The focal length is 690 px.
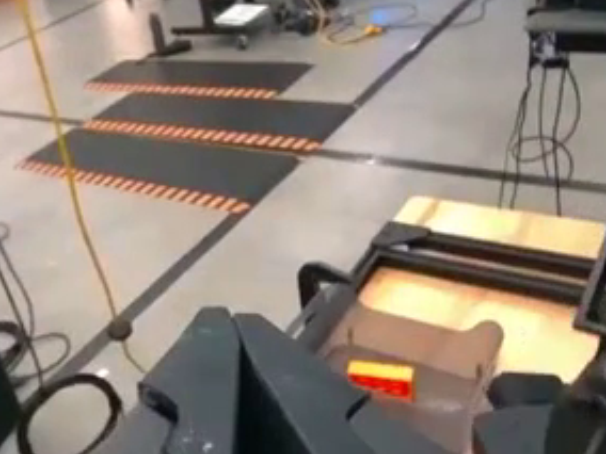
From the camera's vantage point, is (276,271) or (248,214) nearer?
(276,271)

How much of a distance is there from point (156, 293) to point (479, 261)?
1.638 meters

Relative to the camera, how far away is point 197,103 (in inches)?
152.86

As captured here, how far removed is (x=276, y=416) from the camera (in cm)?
7.6

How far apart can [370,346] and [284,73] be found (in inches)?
138.28

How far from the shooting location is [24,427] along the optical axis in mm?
1696

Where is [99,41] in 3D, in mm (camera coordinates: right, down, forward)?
(-1558, -1426, 5117)

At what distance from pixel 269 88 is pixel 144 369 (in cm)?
227.7

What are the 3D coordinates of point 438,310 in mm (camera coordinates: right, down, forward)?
(157, 100, 878)

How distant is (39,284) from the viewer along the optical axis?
2475 millimetres

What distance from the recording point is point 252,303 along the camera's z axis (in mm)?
2302

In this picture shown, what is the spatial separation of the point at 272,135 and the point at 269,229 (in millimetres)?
870

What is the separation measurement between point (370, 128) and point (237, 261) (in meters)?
1.163

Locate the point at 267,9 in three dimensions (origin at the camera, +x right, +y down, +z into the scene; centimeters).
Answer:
(-25.9, -149.9, 481.9)

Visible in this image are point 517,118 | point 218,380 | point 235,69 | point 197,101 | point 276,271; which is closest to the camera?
point 218,380

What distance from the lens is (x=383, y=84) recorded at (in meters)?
3.801

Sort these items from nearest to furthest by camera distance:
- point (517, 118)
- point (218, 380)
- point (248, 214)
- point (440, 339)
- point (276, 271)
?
point (218, 380), point (440, 339), point (276, 271), point (248, 214), point (517, 118)

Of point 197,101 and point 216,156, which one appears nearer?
point 216,156

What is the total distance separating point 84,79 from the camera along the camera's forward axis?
4502 mm

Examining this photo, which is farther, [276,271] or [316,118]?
[316,118]

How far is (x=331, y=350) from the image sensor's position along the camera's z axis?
80.1cm

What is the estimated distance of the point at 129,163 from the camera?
331.8cm

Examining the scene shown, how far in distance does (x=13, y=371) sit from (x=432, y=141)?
79.98 inches
